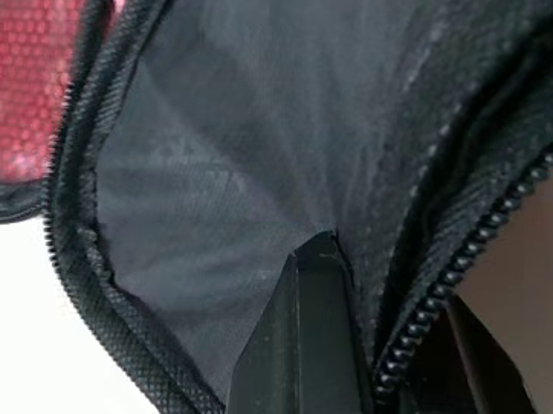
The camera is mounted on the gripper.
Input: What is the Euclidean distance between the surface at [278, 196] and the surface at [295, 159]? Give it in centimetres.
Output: Approx. 0.8 cm
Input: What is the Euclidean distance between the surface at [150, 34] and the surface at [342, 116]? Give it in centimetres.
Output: Approx. 5.9 cm
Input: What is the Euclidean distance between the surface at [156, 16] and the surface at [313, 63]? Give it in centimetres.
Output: Approx. 4.8 cm
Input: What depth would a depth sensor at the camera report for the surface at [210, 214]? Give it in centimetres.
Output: Approx. 12.1 cm
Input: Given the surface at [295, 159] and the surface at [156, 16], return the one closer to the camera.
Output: The surface at [295, 159]
